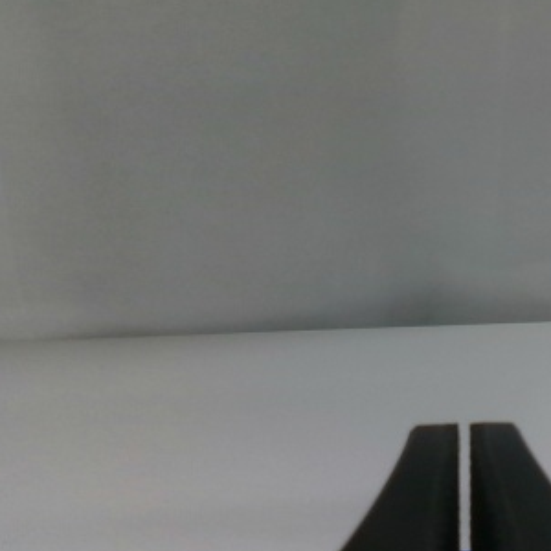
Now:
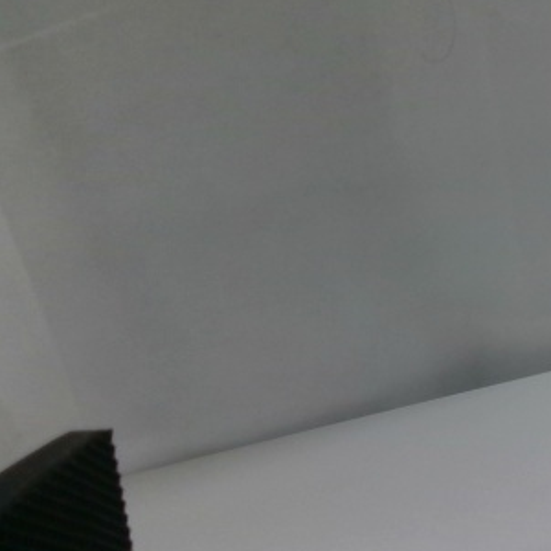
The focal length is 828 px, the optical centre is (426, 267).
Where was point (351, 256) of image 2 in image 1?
[329, 167]
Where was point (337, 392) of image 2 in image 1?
[285, 300]
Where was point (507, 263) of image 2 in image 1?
[483, 208]
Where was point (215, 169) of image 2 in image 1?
[207, 46]
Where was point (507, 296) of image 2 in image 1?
[475, 241]
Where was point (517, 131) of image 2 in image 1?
[522, 76]
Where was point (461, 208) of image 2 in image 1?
[450, 143]
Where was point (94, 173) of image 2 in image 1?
[79, 21]
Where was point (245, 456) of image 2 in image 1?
[180, 345]
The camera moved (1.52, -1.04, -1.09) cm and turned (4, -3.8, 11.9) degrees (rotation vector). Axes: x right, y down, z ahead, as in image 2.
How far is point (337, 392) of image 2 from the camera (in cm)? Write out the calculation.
In image 1: (285, 300)
Lens distortion: small
Corrected for the turn = (285, 300) rotated by (-4, 3.8, -11.9) degrees = (356, 380)
Shift in x = 356 − 337 = 19 px
Pixels from centre = 356 − 426 = -70 px
Depth = (focal length × move right − pixels from centre × move ahead) / shift = (828 × 1.52 − (-70) × (-1.09)) / 19 = (1258.56 − 76.3) / 19 = 1182.26 / 19 = 62.2 cm
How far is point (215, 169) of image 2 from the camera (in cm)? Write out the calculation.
In image 1: (207, 46)
Lens distortion: small
Corrected for the turn = (207, 46) rotated by (-4, 3.8, -11.9) degrees = (234, 152)
Shift in x = 234 − 215 = 19 px
Pixels from centre = 234 − 426 = -192 px
Depth = (focal length × move right − pixels from centre × move ahead) / shift = (828 × 1.52 − (-192) × (-1.09)) / 19 = (1258.56 − 209.28) / 19 = 1049.28 / 19 = 55.2 cm
